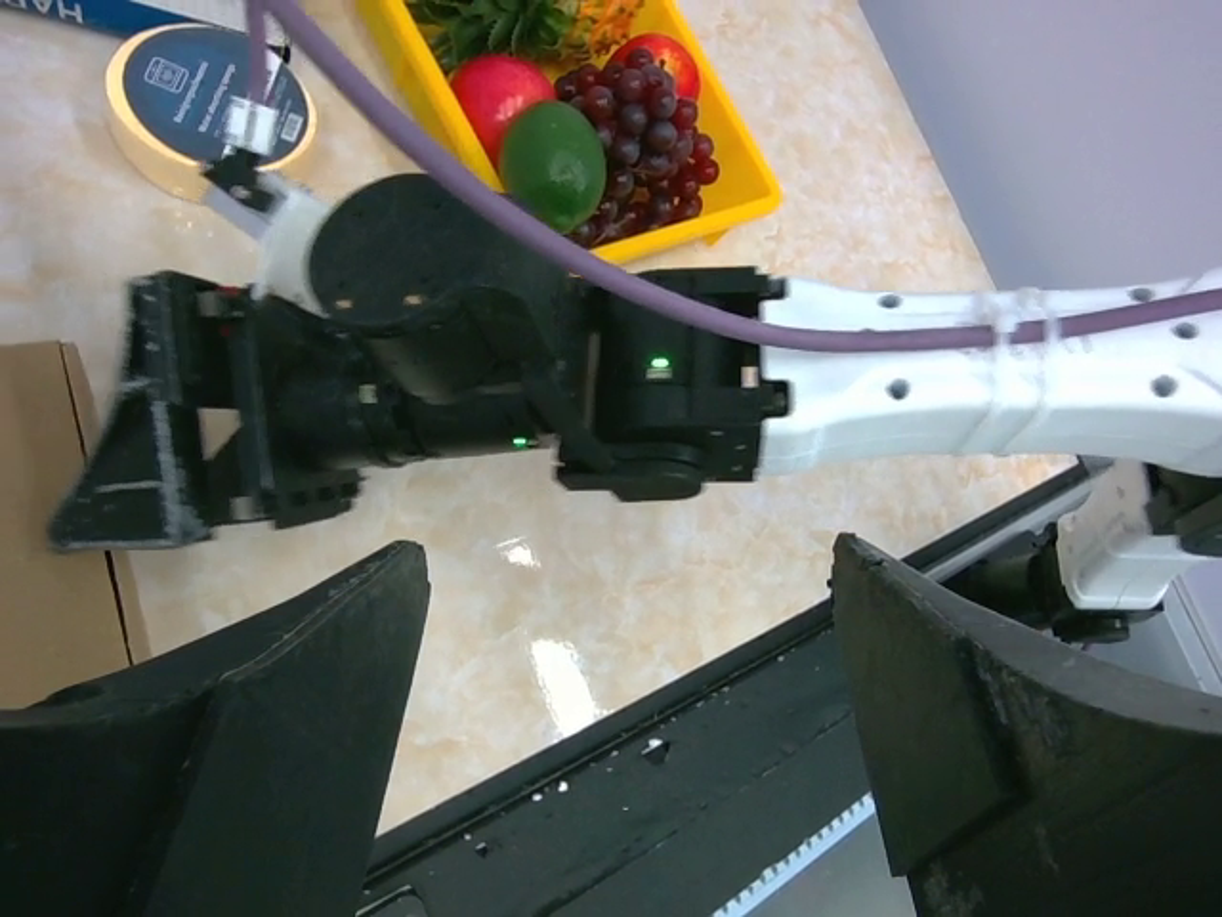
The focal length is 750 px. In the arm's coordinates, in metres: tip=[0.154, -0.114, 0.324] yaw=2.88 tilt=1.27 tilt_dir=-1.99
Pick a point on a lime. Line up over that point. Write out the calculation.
Lime: pixel (554, 163)
Going straight down, the gripper lands at: (373, 674)
Error right in the image ≈ 0.053 m
Error up in the image ≈ 0.286 m
Image right, in the arm's axes = (cos(yaw), sin(yaw)) = (cos(2.88), sin(2.88)) = (-0.966, 0.259)
Image up, in the arm's axes = (-sin(yaw), cos(yaw)) = (-0.259, -0.966)
Move = error right * image right + error up * image up = 0.053 * (-0.966, 0.259) + 0.286 * (-0.259, -0.966) = (-0.125, -0.263) m
Target = tip + move = (0.154, -0.114) + (-0.125, -0.263) = (0.029, -0.377) m
Distance to move = sqrt((-0.125)^2 + (-0.263)^2) = 0.291 m
Lined up to begin with (within 0.02 m)? 0.291 >= 0.02, so no
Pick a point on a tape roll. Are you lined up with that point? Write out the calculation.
Tape roll: pixel (176, 77)
Going straight down, the gripper lands at: (373, 674)
Error right in the image ≈ -0.154 m
Error up in the image ≈ 0.318 m
Image right, in the arm's axes = (cos(yaw), sin(yaw)) = (cos(2.88), sin(2.88)) = (-0.966, 0.259)
Image up, in the arm's axes = (-sin(yaw), cos(yaw)) = (-0.259, -0.966)
Move = error right * image right + error up * image up = -0.154 * (-0.966, 0.259) + 0.318 * (-0.259, -0.966) = (0.066, -0.347) m
Target = tip + move = (0.154, -0.114) + (0.066, -0.347) = (0.220, -0.461) m
Distance to move = sqrt(0.066^2 + (-0.347)^2) = 0.353 m
Lined up (within 0.02 m)? 0.353 >= 0.02, so no
